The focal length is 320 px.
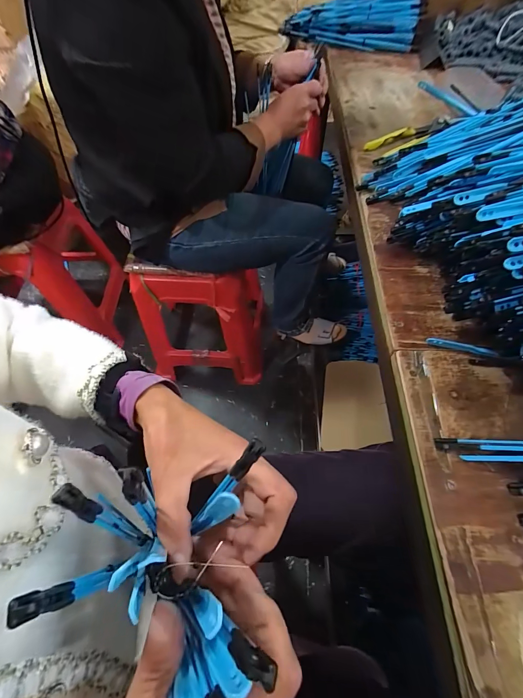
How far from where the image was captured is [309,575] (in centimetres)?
86.9

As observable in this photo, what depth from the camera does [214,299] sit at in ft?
2.703

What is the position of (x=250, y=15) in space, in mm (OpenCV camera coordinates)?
(-59, -1871, 1783)

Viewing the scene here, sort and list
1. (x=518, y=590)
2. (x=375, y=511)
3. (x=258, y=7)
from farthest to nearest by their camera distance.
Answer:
(x=258, y=7), (x=375, y=511), (x=518, y=590)

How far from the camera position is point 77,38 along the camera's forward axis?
0.387 m

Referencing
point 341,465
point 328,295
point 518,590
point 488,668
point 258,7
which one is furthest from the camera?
point 258,7

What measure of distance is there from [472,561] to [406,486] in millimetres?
87

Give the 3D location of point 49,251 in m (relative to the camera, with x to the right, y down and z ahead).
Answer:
(-0.615, -0.283, 0.923)

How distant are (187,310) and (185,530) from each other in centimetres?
122.7

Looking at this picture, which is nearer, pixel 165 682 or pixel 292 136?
pixel 165 682

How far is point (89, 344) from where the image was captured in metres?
0.303

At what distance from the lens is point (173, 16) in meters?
0.388

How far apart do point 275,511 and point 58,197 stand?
3.295ft

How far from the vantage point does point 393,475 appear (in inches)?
13.28

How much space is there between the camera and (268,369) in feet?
4.027

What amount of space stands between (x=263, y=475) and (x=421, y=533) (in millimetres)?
211

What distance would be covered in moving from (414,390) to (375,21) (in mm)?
930

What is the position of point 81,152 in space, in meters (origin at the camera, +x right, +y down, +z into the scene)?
(-0.296, -0.323, 0.522)

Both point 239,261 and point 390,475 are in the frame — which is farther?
point 239,261

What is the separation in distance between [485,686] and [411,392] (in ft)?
0.674

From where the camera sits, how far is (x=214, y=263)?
73.7 centimetres

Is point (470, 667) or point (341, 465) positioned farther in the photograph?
point (341, 465)

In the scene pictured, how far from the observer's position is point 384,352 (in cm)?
38.2
